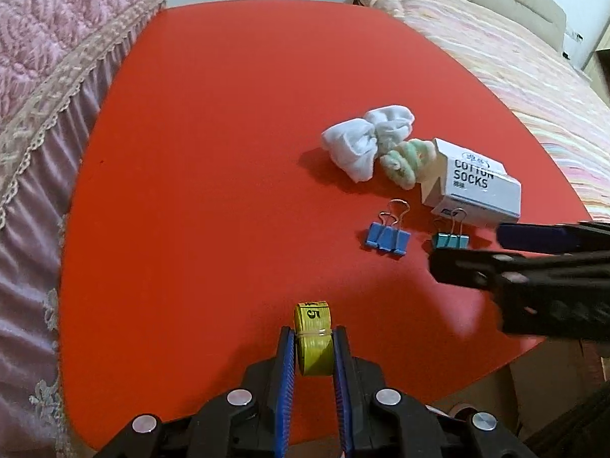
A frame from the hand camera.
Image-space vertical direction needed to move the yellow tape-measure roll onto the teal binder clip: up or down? Up
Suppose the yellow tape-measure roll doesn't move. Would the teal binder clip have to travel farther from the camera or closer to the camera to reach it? Closer
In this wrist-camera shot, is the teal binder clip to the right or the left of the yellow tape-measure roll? Right
